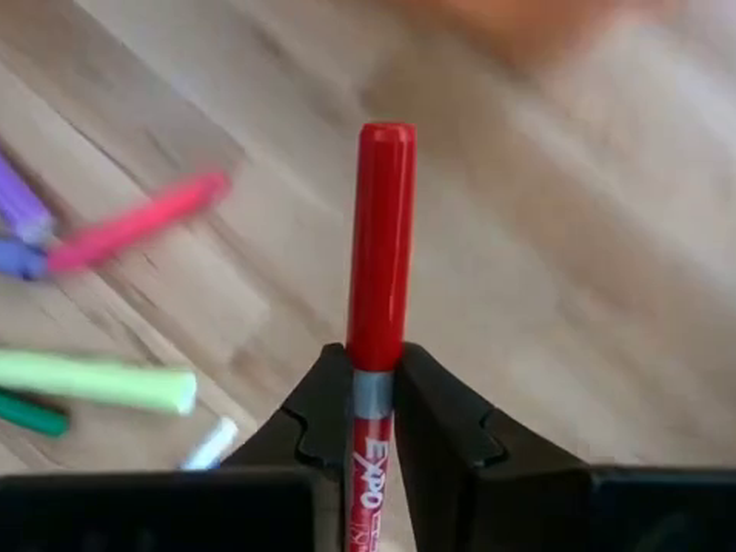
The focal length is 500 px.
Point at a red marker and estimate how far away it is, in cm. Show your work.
Pixel: (388, 144)
Edges: (348, 337), (402, 340)
Size in pixels = sqrt((402 - 348)^2 + (340 - 337)^2) = 54 px
True size ≈ 1.0 cm
Distance = focal length * true size / size in pixels = 500 * 1.0 / 54 = 9.3 cm
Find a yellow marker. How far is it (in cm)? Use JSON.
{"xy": [97, 380], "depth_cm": 21.5}
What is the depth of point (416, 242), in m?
0.207
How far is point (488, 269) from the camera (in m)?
0.203
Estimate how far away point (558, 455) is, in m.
0.062
